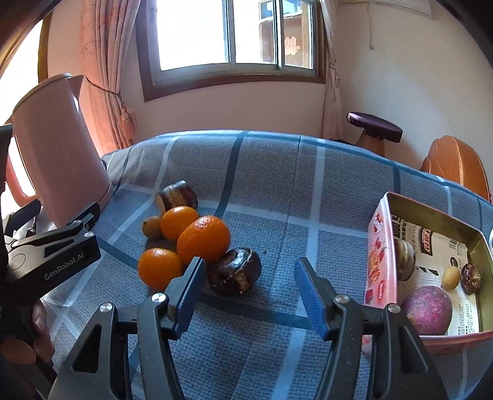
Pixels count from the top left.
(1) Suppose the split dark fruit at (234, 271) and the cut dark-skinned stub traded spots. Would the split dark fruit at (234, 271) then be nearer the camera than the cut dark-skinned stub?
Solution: No
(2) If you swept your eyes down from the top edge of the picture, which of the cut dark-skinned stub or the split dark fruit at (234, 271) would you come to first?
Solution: The cut dark-skinned stub
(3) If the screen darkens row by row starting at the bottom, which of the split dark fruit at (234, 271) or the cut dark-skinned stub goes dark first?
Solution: The split dark fruit
